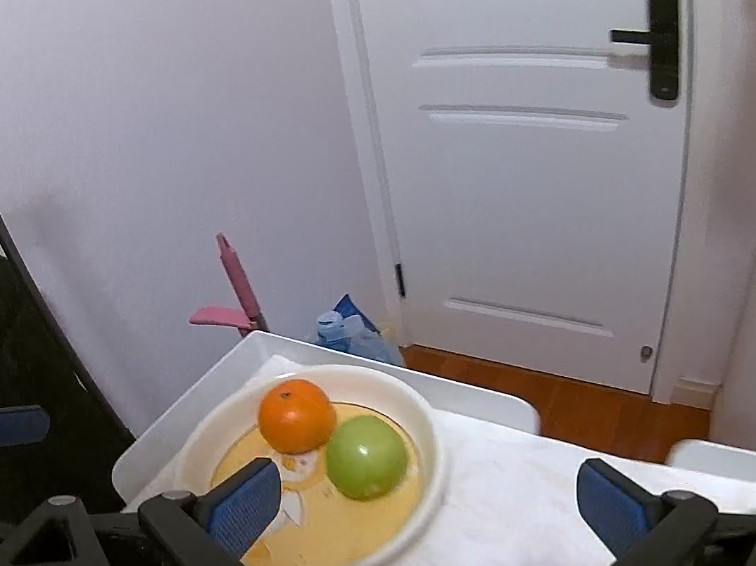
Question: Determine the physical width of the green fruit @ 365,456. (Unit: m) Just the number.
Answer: 0.055

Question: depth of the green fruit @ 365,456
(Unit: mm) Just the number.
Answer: 334

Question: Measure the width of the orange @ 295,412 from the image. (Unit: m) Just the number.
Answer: 0.057

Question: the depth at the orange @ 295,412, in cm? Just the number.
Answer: 37.5

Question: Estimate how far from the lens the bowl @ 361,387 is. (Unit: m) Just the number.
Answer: 0.421

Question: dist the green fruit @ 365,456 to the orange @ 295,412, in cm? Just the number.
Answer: 7.4

